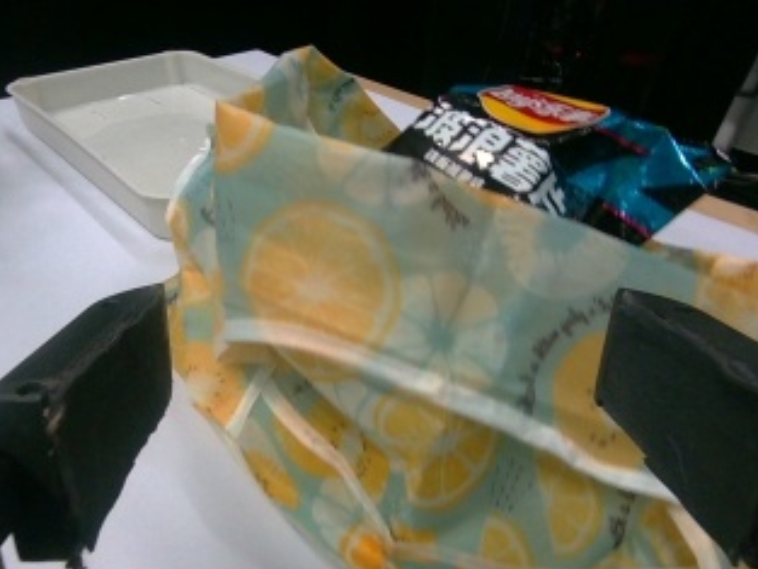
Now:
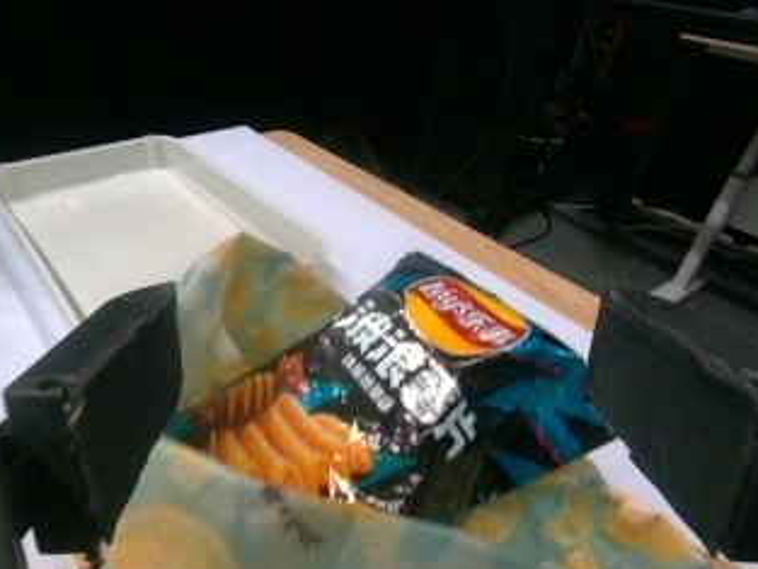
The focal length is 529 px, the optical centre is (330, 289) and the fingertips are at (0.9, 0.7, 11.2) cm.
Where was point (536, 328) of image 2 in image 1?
[616, 109]
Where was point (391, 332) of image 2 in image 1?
[472, 124]
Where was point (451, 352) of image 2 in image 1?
[536, 131]
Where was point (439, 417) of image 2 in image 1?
[533, 185]
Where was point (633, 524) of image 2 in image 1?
[728, 278]
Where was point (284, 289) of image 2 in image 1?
[348, 121]
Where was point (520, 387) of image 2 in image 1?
[602, 170]
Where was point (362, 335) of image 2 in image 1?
[442, 131]
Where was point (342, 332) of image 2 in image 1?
[422, 133]
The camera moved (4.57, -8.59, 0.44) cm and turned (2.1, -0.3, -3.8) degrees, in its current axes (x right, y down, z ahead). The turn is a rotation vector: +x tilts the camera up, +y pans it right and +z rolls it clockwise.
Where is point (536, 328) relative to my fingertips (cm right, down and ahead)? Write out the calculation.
In image 1: (616, 109)
Lens distortion: small
Corrected for the turn = (616, 109) rotated by (-2.1, 0.3, 3.8) degrees = (627, 149)
Parallax in y = 149 - 328 = -179 px
Pixels from centre = 149 - 289 = -140 px
Depth = (focal length * move down - pixels from centre * move ahead) / parallax = (529 * (-8.59) - (-140) * 0.44) / (-179) = (-4544.11 - (-61.6)) / (-179) = -4482.51 / (-179) = 25.0 cm
Right of the camera = (x - centre x) * depth / focal length = (536 - 330) * 25.0 / 529 = 9.7 cm
Down from the camera = (y - centre y) * depth / focal length = (328 - 289) * 25.0 / 529 = 1.8 cm
From the fingertips = (right, down, depth) - fingertips = (9.7, 1.8, 25.0) - (0.9, 0.7, 11.2) = (8.8, 1.1, 13.8) cm
Between the fingers? no
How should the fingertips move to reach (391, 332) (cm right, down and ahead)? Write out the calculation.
In image 1: (472, 124)
Lens distortion: small
Corrected for the turn = (472, 124) rotated by (-2.1, 0.3, 3.8) degrees = (483, 155)
Parallax in y = 155 - 332 = -177 px
Pixels from centre = 155 - 289 = -134 px
Depth = (focal length * move down - pixels from centre * move ahead) / parallax = (529 * (-8.59) - (-134) * 0.44) / (-177) = (-4544.11 - (-58.96)) / (-177) = -4485.15 / (-177) = 25.3 cm
Right of the camera = (x - centre x) * depth / focal length = (391 - 330) * 25.3 / 529 = 2.9 cm
Down from the camera = (y - centre y) * depth / focal length = (332 - 289) * 25.3 / 529 = 2.1 cm
From the fingertips = (right, down, depth) - fingertips = (2.9, 2.1, 25.3) - (0.9, 0.7, 11.2) = (2.0, 1.4, 14.1) cm
Between the fingers? no
